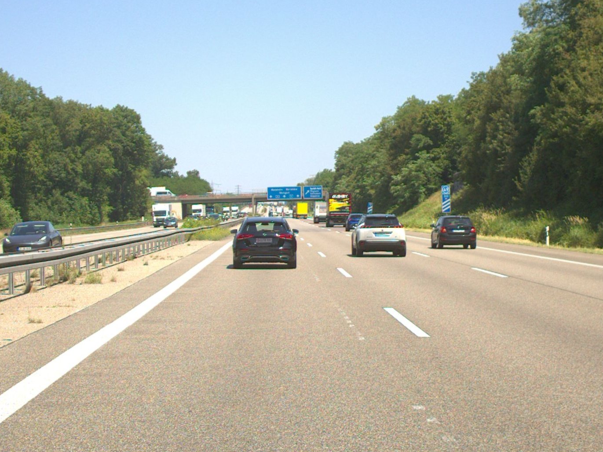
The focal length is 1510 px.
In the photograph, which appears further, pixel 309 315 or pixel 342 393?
pixel 309 315

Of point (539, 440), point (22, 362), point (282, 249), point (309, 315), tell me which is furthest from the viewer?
point (282, 249)

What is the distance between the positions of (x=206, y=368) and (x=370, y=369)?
65.4 inches

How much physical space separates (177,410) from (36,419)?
1.16 metres

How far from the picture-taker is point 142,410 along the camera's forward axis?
11952 millimetres

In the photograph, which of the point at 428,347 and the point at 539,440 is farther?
the point at 428,347

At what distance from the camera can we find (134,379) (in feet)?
46.9

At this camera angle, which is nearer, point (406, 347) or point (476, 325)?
point (406, 347)

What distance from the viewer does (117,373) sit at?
1479 centimetres

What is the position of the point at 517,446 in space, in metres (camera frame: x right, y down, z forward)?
(1.45, 1.48, 10.14)

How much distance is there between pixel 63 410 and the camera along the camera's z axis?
1194 cm

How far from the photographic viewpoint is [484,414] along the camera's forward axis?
469 inches

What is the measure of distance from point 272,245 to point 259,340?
67.5 ft

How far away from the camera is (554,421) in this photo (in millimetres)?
11466

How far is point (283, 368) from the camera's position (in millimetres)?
15327

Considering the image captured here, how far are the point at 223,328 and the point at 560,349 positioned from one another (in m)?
5.12

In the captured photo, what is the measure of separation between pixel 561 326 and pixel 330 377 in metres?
7.49

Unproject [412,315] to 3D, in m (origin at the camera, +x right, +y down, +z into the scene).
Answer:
(1.73, 1.39, 23.54)

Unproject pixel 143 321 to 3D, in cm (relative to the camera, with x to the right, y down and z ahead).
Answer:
(-232, 140, 2210)

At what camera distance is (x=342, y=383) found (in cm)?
1396

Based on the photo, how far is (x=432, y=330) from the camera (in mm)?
20785

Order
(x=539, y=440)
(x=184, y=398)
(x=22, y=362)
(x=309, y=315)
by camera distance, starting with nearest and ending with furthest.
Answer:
(x=539, y=440) → (x=184, y=398) → (x=22, y=362) → (x=309, y=315)

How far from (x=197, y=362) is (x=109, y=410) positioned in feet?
13.1
